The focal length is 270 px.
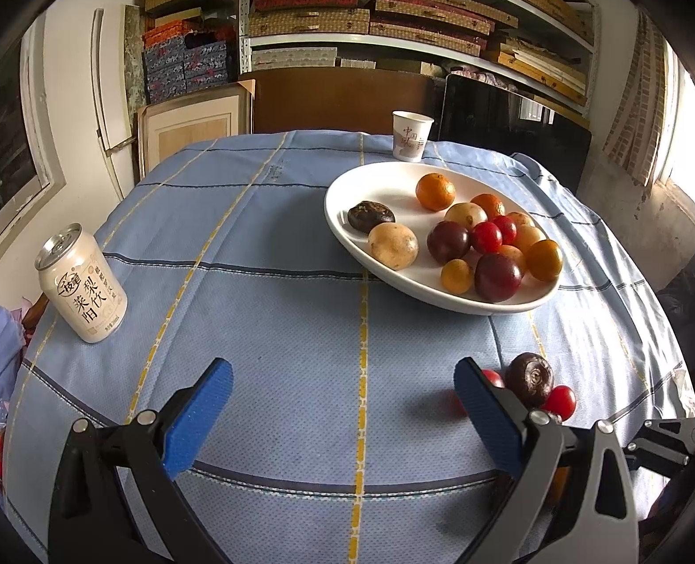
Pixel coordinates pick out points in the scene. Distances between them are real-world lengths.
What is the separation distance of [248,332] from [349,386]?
8.3 centimetres

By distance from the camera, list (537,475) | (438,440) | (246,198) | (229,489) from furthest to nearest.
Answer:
1. (246,198)
2. (438,440)
3. (229,489)
4. (537,475)

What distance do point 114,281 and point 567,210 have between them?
2.275 ft

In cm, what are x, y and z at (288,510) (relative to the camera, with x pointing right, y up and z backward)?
(-3.1, -12.5, -10.6)

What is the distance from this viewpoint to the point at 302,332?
0.627 ft

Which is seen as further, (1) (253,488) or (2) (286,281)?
(2) (286,281)

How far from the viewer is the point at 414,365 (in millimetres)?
177

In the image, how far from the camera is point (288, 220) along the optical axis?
0.943ft

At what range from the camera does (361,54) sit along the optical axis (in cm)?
96.8

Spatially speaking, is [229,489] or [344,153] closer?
[229,489]

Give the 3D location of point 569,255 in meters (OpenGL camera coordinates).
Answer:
(0.319, 0.039, -0.294)

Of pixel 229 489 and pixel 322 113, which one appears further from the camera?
pixel 322 113

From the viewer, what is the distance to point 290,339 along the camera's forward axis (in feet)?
0.61

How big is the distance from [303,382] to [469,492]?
129 mm

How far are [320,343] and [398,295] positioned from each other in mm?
76

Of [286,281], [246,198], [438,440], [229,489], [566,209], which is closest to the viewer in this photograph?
[229,489]

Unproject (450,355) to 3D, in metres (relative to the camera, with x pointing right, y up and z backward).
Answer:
(0.075, -0.053, -0.184)

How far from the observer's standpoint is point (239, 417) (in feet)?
0.47

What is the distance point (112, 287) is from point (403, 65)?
1.41m

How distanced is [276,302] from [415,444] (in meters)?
0.14

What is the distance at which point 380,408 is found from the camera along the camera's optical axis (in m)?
0.16

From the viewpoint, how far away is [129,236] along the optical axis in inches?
9.91

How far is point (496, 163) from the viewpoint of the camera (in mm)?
508
